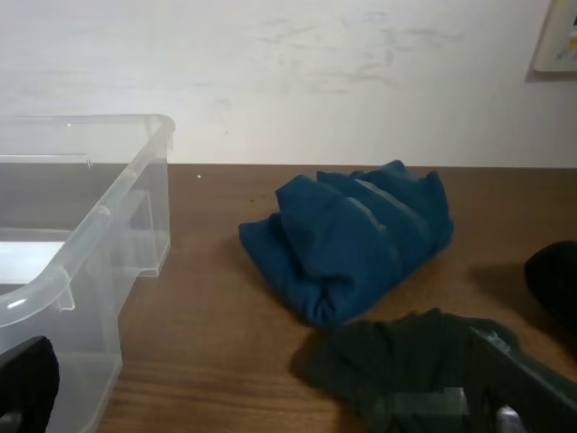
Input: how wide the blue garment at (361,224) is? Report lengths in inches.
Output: 4.5
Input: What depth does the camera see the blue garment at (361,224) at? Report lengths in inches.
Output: 12.0
